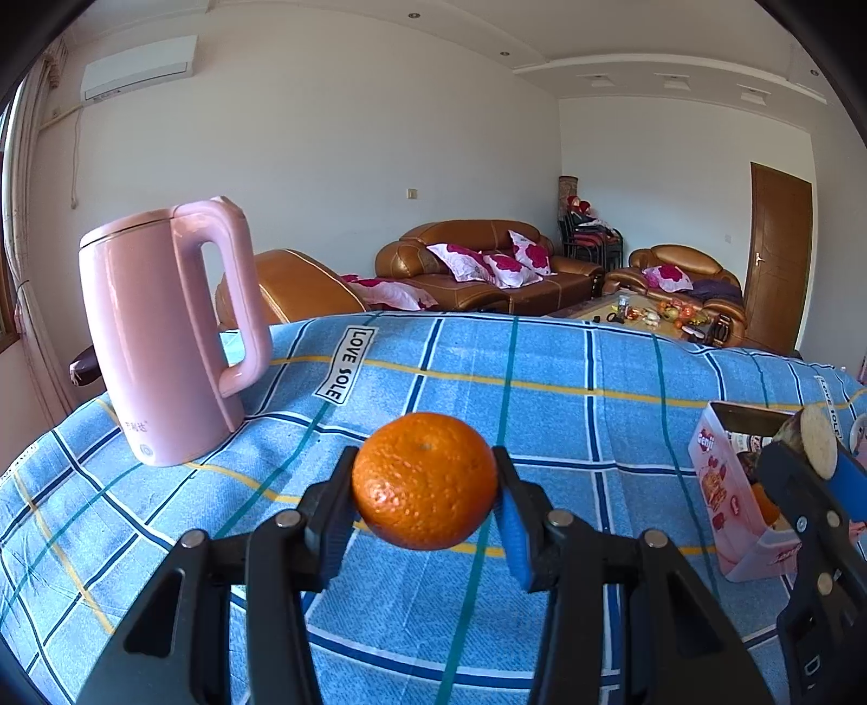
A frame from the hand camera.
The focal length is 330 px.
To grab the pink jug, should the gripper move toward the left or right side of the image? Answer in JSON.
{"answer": "left"}
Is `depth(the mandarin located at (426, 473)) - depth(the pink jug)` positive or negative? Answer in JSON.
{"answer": "negative"}
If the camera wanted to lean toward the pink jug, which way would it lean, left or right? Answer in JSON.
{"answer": "left"}
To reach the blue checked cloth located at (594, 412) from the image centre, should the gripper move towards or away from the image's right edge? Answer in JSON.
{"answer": "towards"}
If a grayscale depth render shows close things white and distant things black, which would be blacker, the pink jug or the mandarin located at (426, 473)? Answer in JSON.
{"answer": "the pink jug"}
